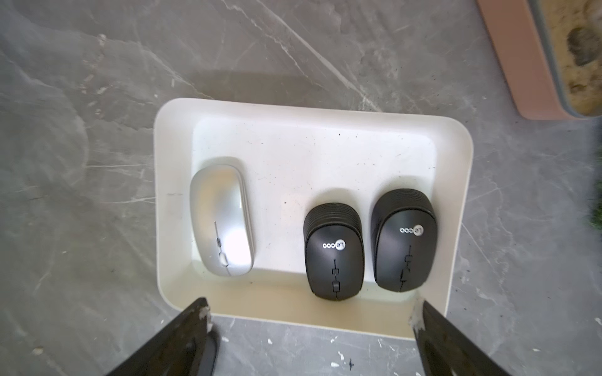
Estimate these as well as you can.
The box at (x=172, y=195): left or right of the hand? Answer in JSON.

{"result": "left"}

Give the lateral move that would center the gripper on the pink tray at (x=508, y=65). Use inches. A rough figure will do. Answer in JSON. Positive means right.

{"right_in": 7}

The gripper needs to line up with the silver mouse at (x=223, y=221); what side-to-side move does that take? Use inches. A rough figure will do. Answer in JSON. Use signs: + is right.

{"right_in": -3}

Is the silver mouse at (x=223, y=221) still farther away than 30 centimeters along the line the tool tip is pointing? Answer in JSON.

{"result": false}

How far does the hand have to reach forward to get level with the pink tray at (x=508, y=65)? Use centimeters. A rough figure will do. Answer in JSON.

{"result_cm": 15}

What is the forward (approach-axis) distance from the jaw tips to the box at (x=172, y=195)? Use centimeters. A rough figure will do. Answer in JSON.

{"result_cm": 13}

